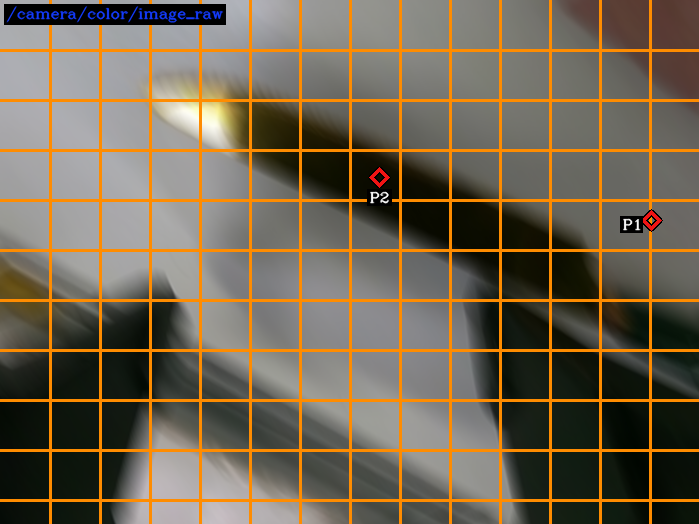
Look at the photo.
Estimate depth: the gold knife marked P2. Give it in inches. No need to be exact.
5
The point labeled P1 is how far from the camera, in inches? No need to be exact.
5
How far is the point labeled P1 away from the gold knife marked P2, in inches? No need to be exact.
2
